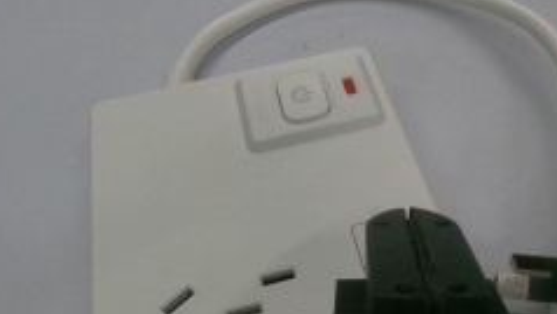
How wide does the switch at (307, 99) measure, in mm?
Looks like 13 millimeters.
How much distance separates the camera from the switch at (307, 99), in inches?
Maybe 5.6 inches.
